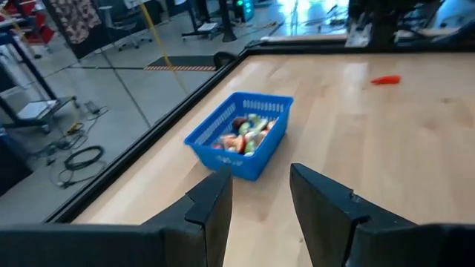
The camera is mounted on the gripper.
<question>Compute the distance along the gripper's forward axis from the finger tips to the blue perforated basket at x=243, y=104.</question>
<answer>The blue perforated basket at x=243, y=104 is 0.330 meters ahead.</answer>
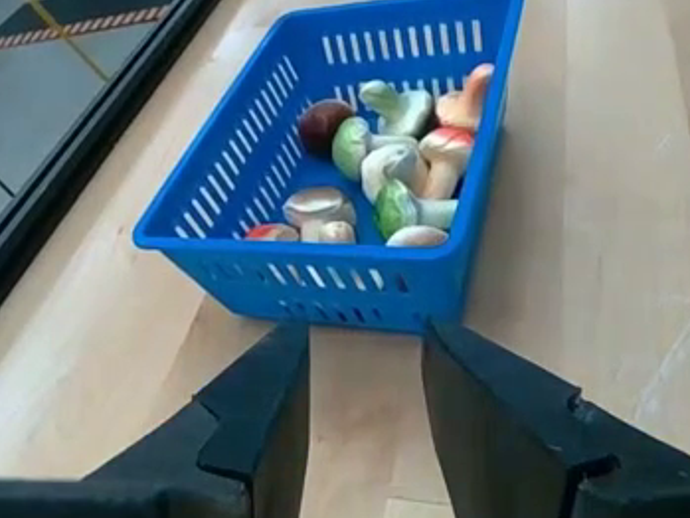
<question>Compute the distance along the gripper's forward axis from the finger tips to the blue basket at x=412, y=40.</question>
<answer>The blue basket at x=412, y=40 is 0.204 meters ahead.</answer>
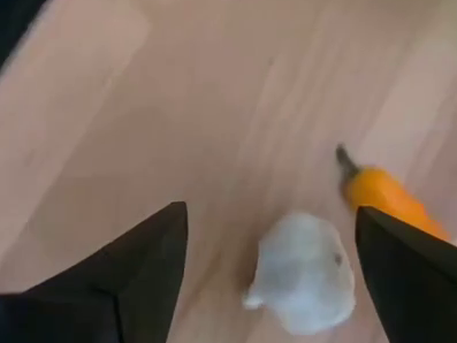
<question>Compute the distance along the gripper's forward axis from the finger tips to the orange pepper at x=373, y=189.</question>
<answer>The orange pepper at x=373, y=189 is 0.019 meters ahead.</answer>
